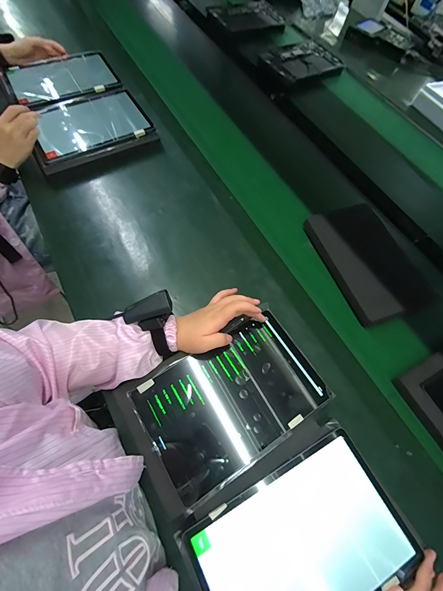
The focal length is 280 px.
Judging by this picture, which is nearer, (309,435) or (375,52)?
(309,435)

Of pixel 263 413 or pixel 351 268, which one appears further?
pixel 351 268

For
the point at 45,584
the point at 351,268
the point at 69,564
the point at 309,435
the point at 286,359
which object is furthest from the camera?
the point at 351,268

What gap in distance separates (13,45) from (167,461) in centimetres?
101.8

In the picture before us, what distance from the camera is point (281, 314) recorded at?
0.494 m

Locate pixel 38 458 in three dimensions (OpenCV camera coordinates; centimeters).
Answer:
(-15.2, 13.5, 23.5)

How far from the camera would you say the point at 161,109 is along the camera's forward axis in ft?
2.305

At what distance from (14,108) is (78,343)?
1.692 ft

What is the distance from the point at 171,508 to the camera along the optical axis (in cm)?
36.1

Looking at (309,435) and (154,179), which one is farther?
(154,179)

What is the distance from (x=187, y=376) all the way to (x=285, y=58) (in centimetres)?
99.1

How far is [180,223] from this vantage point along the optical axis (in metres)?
0.578

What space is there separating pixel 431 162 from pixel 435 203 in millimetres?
142

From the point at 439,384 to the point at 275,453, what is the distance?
0.301m

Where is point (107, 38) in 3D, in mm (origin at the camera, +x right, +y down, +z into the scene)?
(-364, -822, 906)

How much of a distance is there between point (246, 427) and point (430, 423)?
29.3 centimetres

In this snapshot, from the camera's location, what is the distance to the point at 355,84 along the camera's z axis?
924 mm

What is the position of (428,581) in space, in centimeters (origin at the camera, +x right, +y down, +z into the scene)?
(24.1, 33.3, 32.9)

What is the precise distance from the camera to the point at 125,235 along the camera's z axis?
563 mm

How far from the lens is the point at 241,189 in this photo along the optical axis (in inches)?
25.19

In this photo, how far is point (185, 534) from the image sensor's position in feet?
1.136

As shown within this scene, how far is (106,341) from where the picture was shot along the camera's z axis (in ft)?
1.322

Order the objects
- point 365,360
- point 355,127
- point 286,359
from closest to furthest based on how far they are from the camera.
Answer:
1. point 286,359
2. point 365,360
3. point 355,127
